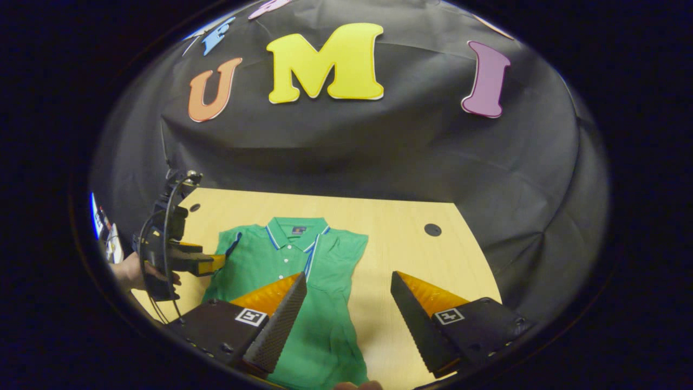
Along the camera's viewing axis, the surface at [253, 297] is 88 mm out.
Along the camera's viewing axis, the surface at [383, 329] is 227 mm out.
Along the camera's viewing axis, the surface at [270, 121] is 461 mm out.
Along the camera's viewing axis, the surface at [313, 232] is 436 mm out.
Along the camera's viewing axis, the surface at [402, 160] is 502 mm out.
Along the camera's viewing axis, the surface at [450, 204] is 569 mm out.
